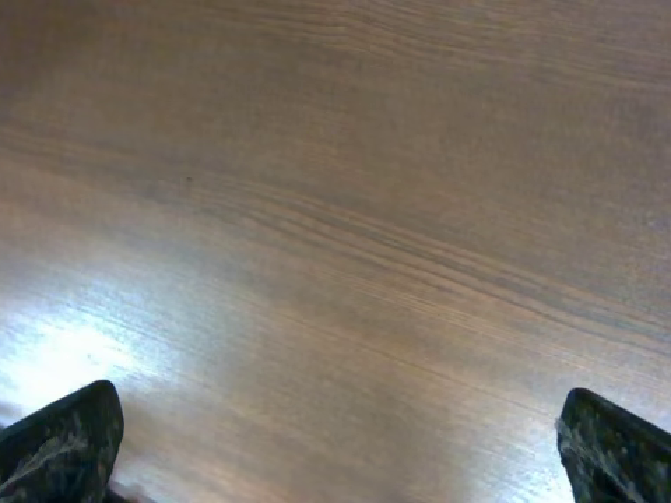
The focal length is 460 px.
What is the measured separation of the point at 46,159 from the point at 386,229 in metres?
0.367

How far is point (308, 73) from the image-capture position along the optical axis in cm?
38.6

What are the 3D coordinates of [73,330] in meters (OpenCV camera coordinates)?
(-0.275, 0.083, 0.480)

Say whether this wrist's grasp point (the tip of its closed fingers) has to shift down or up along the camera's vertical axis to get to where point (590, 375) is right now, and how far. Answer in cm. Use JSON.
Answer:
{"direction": "down", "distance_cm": 5.8}

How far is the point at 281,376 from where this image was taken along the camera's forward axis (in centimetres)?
41.1

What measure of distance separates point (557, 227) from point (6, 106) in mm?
559

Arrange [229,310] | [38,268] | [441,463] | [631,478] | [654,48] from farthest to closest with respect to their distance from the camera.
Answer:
[38,268]
[229,310]
[441,463]
[654,48]
[631,478]

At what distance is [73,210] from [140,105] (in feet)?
0.433

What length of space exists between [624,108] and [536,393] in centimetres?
22.0

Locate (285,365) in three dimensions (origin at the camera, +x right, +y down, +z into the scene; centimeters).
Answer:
(-4.4, 10.2, 40.9)

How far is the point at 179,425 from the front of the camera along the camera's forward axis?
0.448 metres

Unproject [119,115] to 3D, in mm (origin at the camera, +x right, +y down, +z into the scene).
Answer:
(-212, -134, 447)

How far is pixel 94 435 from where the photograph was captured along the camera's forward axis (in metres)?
0.085

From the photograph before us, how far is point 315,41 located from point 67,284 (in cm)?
35.1

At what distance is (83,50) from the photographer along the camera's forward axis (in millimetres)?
456

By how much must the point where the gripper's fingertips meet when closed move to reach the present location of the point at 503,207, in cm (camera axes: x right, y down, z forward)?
(12.8, -6.8, 25.0)

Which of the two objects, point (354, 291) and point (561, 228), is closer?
point (561, 228)

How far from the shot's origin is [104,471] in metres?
0.089

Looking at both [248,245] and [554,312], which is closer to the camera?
[554,312]

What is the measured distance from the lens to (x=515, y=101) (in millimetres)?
339

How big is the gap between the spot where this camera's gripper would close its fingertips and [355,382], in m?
0.306

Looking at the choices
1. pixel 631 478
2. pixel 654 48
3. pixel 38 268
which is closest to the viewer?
pixel 631 478

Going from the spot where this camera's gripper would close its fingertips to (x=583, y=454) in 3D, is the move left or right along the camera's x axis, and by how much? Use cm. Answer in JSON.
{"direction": "right", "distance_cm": 4.6}

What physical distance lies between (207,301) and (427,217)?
21.7 cm

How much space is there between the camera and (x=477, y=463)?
363 millimetres

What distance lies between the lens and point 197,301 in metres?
0.432

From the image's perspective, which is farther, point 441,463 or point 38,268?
point 38,268
